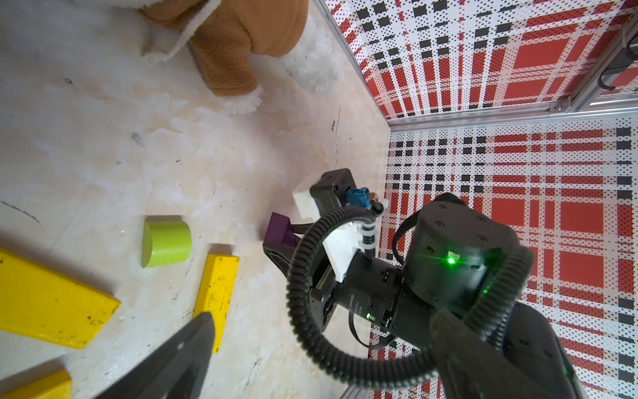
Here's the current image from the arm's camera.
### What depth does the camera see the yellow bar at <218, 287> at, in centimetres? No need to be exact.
22

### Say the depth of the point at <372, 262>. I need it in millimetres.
217

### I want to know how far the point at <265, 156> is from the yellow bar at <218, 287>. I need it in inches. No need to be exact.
6

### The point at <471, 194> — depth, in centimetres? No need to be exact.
65

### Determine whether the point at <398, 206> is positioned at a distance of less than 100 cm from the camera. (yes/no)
yes

